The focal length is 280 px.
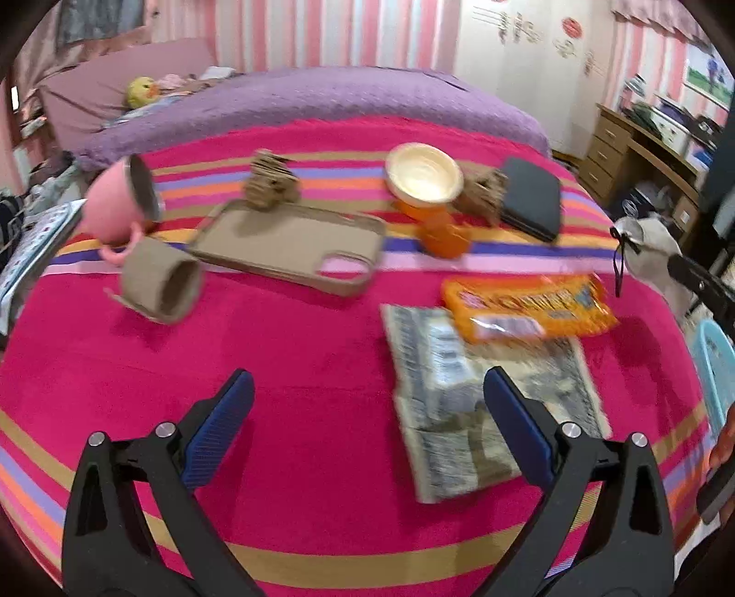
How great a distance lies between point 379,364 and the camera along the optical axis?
0.142 meters

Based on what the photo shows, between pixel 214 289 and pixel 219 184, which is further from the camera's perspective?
pixel 219 184

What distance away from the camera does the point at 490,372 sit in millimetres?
104

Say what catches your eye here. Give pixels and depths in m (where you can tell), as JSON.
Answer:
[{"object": "orange snack packet", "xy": [528, 308], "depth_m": 0.160}, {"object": "pink mug", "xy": [117, 202]}, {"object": "tan phone case", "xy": [294, 246], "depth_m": 0.197}, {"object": "cream bowl", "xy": [423, 177], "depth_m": 0.220}, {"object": "flattened printed wrapper", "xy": [464, 381], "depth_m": 0.125}, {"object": "cardboard tube", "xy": [161, 287], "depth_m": 0.132}]

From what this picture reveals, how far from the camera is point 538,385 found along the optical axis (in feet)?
0.400

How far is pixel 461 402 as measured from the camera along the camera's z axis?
11.6cm

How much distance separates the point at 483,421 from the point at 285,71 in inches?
90.53

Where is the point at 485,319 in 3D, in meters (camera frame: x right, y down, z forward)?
(0.061, 0.014, 0.137)

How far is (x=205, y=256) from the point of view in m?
0.182

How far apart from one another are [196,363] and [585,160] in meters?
2.543

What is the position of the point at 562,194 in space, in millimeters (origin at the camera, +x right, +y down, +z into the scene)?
(251, -126, 286)

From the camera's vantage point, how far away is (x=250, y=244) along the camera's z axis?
19.7cm

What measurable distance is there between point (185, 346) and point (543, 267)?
0.261 metres

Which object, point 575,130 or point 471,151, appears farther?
point 575,130

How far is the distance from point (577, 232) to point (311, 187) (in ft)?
0.913

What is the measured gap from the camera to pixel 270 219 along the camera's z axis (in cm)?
21.7

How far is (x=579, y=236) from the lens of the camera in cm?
23.2

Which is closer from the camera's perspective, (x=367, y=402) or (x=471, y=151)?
(x=367, y=402)
